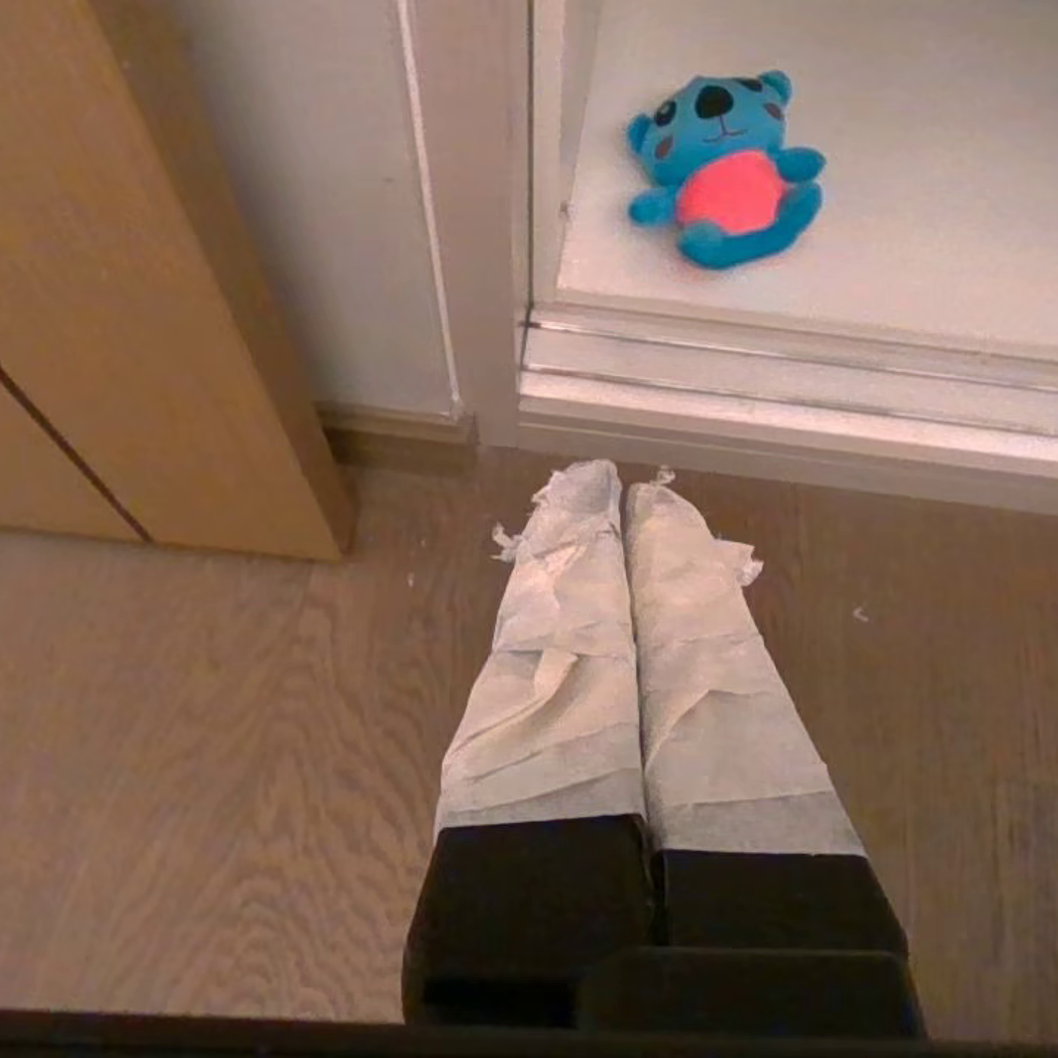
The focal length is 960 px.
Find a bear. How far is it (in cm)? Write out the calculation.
Location: (726, 169)
Opposite edges: (718, 78), (733, 264)
Apparent size = √((733 − 718)² + (264 − 78)²) = 187 px
Physical size ≈ 15.4 cm
Depth = focal length × physical size / apparent size = 960 × 15.4 / 187 = 79.1 cm
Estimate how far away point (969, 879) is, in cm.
67.3
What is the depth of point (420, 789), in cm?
70.2
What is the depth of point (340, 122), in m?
0.502
